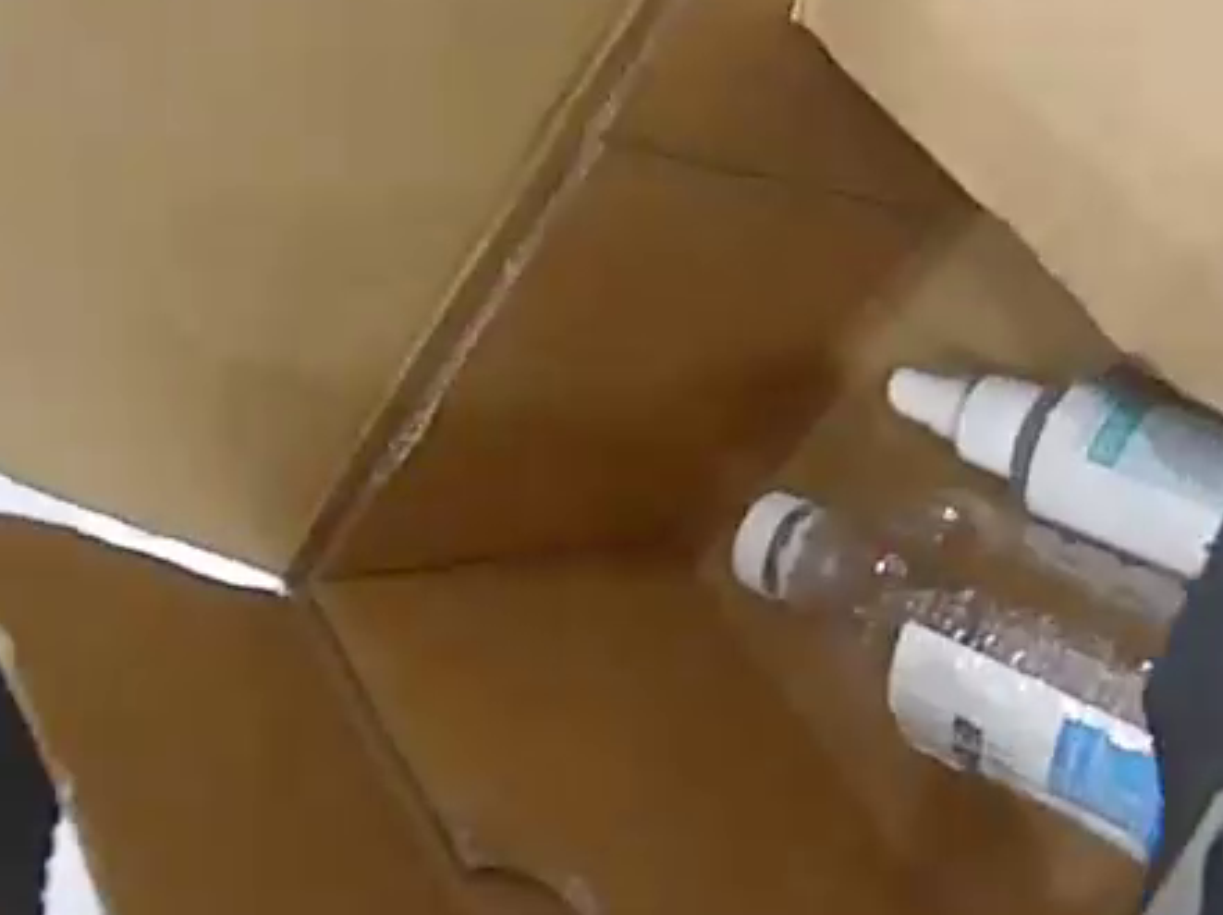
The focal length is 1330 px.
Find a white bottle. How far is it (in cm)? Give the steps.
Pixel: (1121, 467)
Endpoints: (1032, 514), (1087, 380)
Apparent size = sqrt((1087 - 1032)^2 + (514 - 380)^2) = 145 px
Real size ≈ 3.6 cm
Distance = focal length * real size / apparent size = 1330 * 3.6 / 145 = 33.0 cm
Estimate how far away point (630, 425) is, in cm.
38.6
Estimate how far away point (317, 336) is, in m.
0.326
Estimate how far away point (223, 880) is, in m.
0.254
